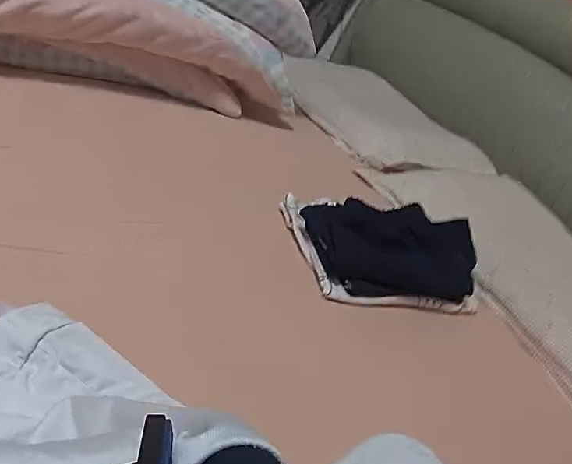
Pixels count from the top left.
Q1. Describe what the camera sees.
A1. A bed with a peach-pink sheet has a small stack of folded clothes on it, with pillows or bedding at the top left and white fabric at the bottom left.

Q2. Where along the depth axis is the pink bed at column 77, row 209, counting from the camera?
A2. 448 millimetres

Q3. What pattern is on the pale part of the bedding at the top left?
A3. Checked

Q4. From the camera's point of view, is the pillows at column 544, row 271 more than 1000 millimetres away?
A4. No

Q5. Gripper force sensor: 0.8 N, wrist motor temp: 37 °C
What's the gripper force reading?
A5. The gripper force reads 0.8 N.

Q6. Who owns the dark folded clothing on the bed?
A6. The photo doesn't show who owns it, so I can't tell.

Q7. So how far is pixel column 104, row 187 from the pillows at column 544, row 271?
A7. 666 millimetres

